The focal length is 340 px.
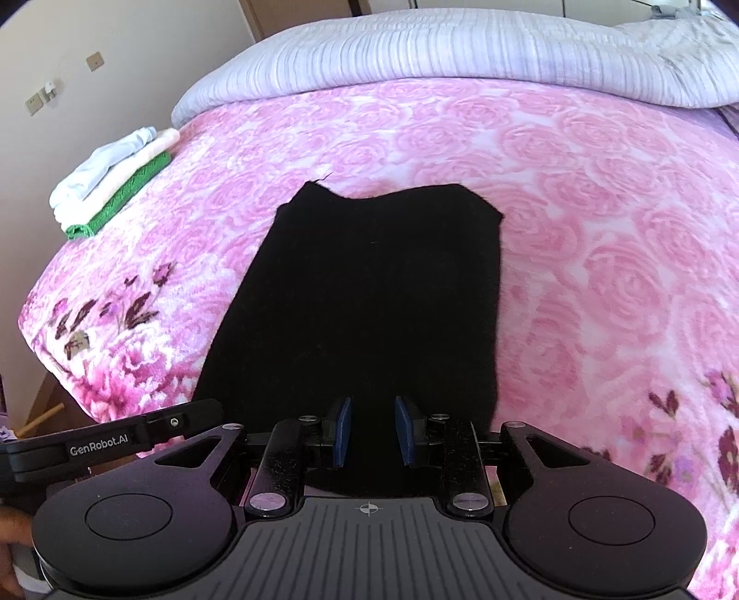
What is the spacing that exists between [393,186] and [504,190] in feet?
0.437

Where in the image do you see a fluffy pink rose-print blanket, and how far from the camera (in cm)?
(577, 194), 32.1 cm

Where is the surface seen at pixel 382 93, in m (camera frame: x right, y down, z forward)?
(0.025, -0.468, 0.596)

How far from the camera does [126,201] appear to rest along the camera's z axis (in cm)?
58.7

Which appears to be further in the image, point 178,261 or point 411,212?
point 178,261

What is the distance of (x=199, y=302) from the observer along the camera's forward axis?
0.334 meters

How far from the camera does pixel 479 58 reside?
0.517 metres

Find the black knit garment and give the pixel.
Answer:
(369, 295)

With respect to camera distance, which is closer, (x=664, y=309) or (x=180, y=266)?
(x=664, y=309)

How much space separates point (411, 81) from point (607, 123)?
412 mm

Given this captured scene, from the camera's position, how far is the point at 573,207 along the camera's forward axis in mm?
310

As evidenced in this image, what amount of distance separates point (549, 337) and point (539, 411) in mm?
61

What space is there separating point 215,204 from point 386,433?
1.503 feet

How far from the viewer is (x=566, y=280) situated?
258 millimetres

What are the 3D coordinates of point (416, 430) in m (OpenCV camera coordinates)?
(0.013, 0.032, 0.095)

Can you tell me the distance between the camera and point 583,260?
26.6 cm

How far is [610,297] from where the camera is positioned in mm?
235

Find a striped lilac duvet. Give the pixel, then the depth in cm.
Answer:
[462, 55], 52.8 cm

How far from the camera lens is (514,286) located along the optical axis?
0.266m

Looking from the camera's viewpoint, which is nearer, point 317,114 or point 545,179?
point 545,179
